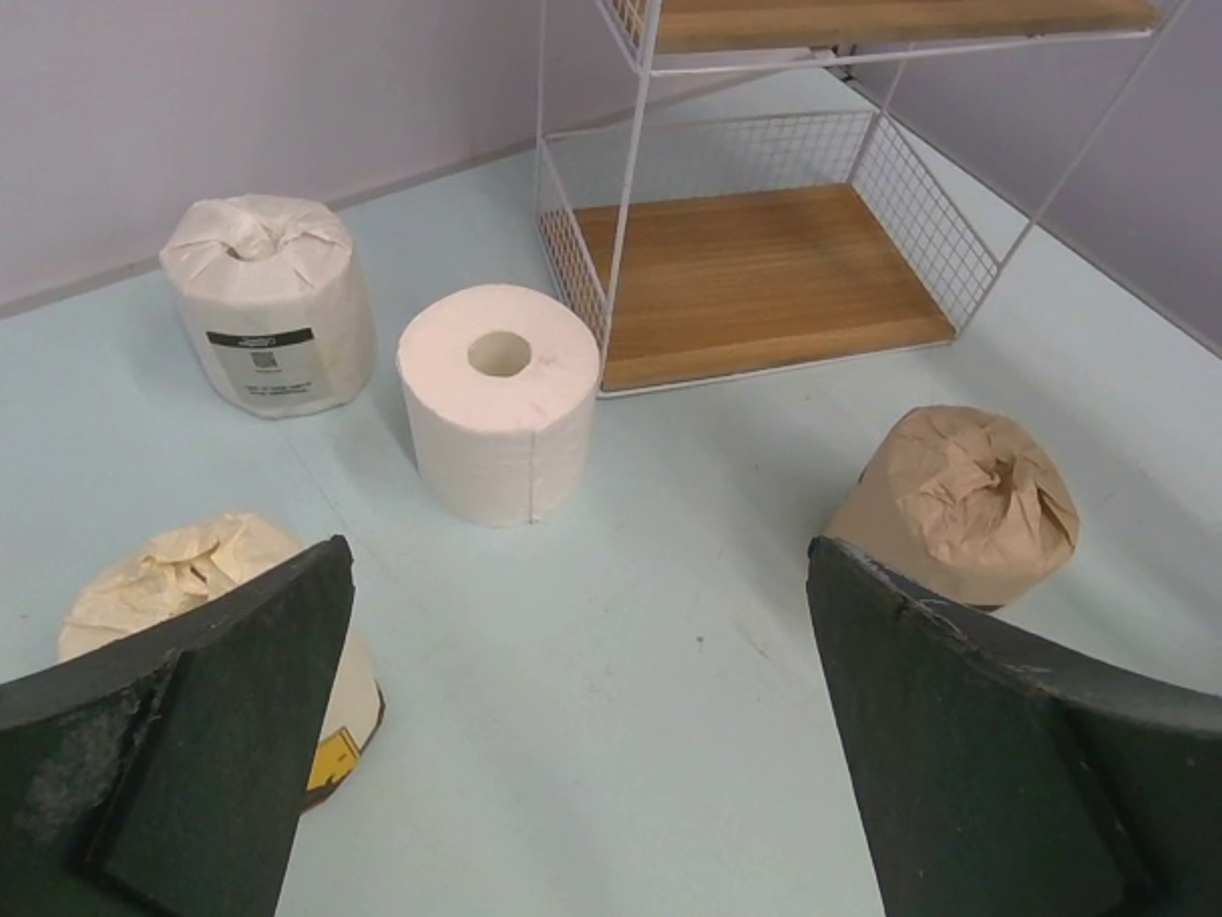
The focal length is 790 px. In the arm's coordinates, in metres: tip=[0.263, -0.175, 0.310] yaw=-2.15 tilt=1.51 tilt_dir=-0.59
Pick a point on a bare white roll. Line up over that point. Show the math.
Bare white roll: at (501, 367)
Going straight down, the gripper lands at: (536, 850)
Error right in the picture: about -0.030 m
Error up in the picture: about 0.245 m
Picture right, in the arm's axes = (cos(yaw), sin(yaw)) = (cos(-2.15), sin(-2.15)) = (-0.547, -0.837)
Picture up, in the arm's axes = (-sin(yaw), cos(yaw)) = (0.837, -0.547)
Move = error right * picture right + error up * picture up = -0.030 * (-0.547, -0.837) + 0.245 * (0.837, -0.547) = (0.221, -0.109) m
Goal = tip + move = (0.263, -0.175) + (0.221, -0.109) = (0.484, -0.284) m
Distance to move = sqrt(0.221^2 + (-0.109)^2) = 0.246 m
Lined up to begin with (within 0.02 m)? 0.246 >= 0.02, so no
